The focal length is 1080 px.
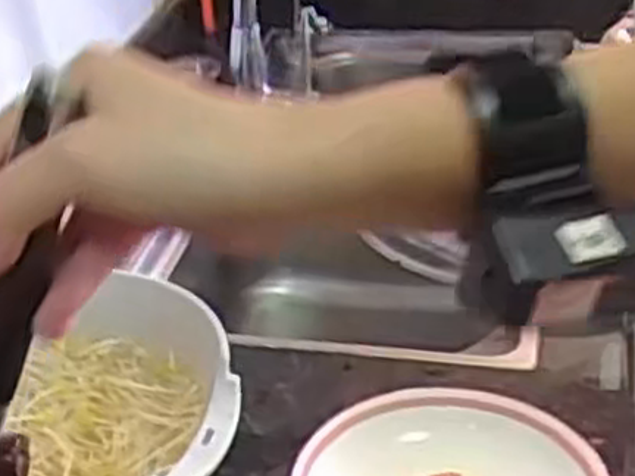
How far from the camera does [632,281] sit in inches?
12.98

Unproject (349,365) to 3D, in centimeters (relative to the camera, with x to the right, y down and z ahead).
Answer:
(2.6, 10.5, 89.1)

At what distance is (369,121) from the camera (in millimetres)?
344

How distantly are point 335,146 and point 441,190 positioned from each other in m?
0.036

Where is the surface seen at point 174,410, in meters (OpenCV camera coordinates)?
(-0.103, 0.124, 0.768)

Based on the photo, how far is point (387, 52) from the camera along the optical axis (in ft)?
5.399

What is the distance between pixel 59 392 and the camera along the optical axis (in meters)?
0.791

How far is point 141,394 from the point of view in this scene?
2.569 feet

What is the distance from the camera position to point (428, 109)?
34.7cm

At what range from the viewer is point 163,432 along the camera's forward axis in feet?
2.457

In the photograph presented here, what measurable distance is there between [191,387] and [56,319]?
16.78 inches

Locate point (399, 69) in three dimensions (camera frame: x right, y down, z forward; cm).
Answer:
(11.7, -24.2, 163.6)

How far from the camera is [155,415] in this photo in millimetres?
762

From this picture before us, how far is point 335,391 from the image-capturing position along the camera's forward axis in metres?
0.853

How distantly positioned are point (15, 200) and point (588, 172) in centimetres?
17.8

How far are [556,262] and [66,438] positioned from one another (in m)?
0.510

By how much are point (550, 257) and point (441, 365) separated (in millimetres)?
582
